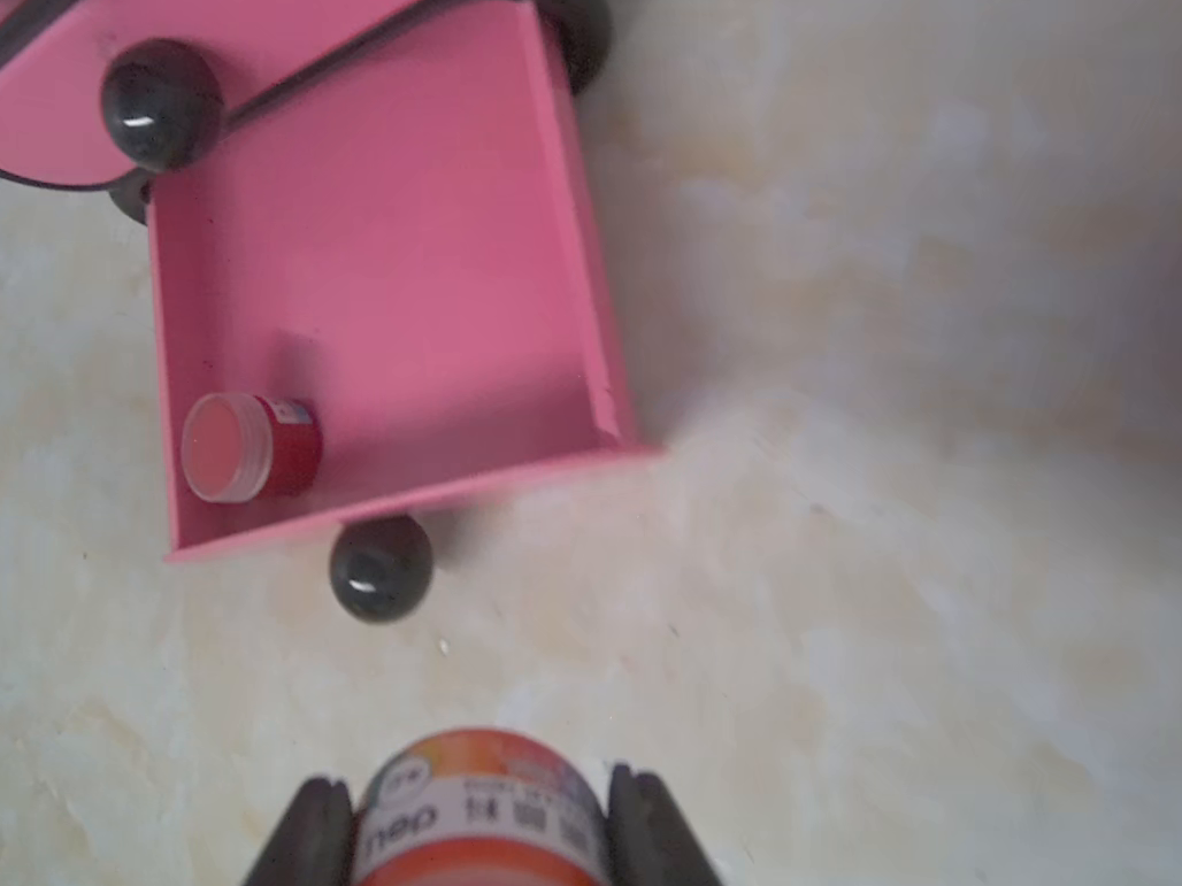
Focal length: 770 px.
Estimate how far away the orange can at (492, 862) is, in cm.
7.9
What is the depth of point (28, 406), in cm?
42.9
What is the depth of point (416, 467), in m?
0.223
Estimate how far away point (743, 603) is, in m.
0.187
